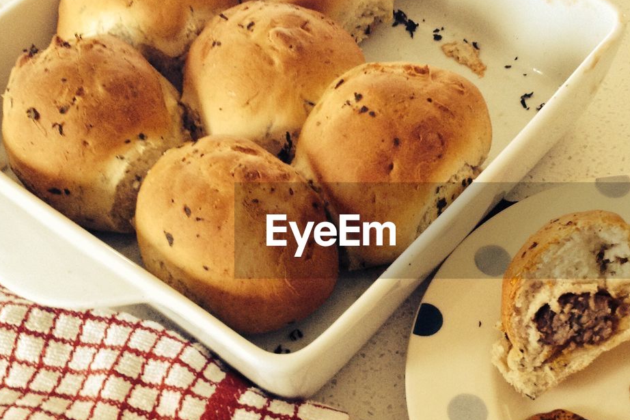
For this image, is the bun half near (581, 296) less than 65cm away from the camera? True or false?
True
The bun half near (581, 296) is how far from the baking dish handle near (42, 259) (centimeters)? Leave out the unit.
21.3
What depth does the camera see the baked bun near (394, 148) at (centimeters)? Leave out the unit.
45.5
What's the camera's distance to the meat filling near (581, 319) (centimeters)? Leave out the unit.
45.2
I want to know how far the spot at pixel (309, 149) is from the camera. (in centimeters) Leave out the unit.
46.8
